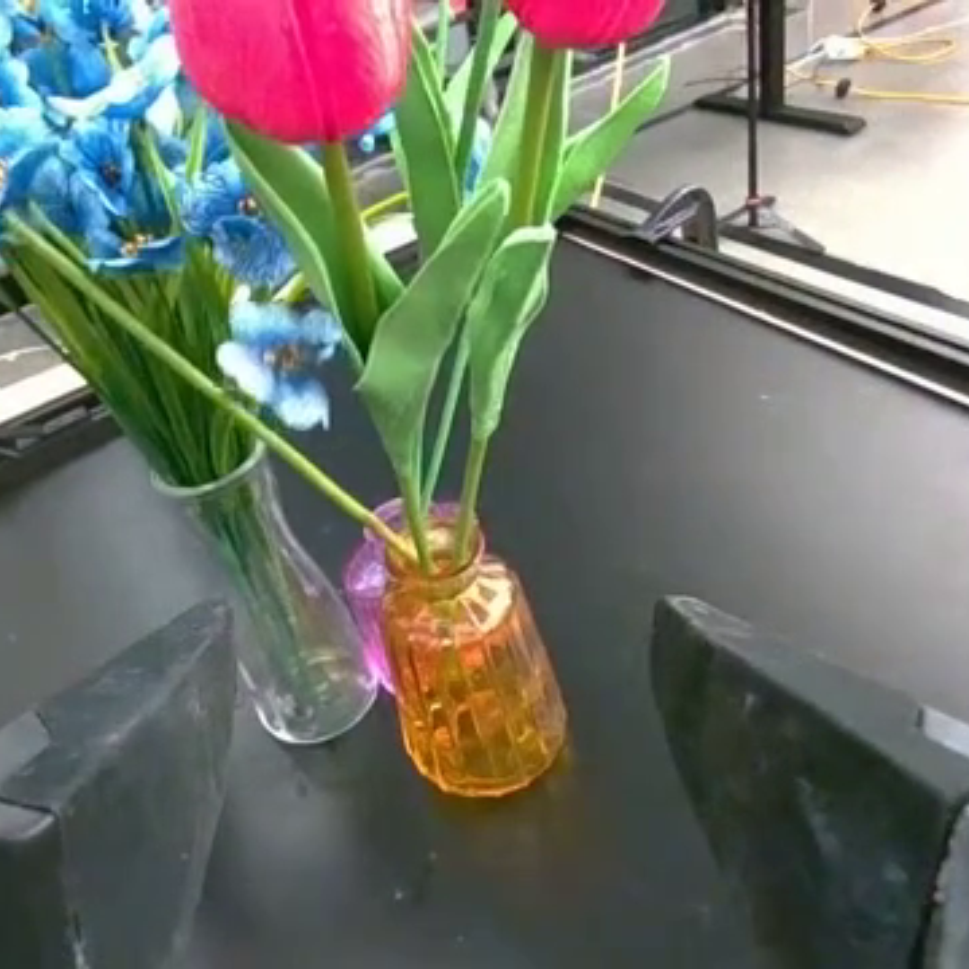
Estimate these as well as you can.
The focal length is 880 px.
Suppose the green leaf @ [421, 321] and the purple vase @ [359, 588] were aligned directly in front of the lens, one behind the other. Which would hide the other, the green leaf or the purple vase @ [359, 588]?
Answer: the green leaf
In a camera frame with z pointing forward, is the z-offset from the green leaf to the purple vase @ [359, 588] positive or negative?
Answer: positive
